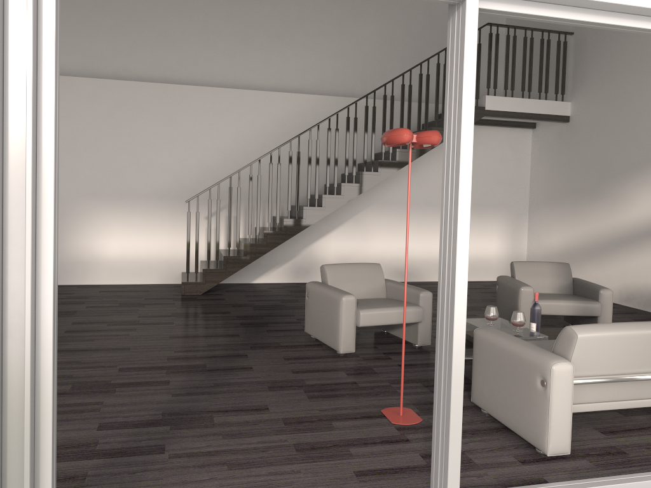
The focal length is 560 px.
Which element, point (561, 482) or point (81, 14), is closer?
point (561, 482)

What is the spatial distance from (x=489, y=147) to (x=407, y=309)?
5.57 meters

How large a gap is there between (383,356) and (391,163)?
3.94 m

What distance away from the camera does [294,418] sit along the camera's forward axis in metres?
3.48

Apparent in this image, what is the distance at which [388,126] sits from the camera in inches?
365

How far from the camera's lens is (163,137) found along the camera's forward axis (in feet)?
27.6

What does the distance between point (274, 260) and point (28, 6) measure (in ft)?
23.7

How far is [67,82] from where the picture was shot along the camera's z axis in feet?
26.4

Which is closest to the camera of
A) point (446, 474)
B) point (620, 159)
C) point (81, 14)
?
point (446, 474)

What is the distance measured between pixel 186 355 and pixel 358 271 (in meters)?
1.85

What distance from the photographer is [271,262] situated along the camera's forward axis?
890 cm

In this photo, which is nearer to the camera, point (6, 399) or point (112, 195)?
point (6, 399)

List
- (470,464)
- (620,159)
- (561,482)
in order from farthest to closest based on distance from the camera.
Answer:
(620,159), (470,464), (561,482)

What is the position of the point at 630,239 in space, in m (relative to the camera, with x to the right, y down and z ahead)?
(4.17, 0.24, 7.71)

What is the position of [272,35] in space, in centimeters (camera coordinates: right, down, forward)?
(-92, -322, 973)

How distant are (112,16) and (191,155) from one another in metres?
2.76

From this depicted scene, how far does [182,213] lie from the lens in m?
8.53

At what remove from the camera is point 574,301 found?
561 cm

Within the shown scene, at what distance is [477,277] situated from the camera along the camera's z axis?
981 centimetres

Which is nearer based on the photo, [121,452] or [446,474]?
[446,474]

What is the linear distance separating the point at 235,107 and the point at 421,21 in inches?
161

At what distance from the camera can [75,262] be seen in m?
8.20

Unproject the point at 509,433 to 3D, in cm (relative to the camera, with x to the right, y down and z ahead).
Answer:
(109, 125, 334)
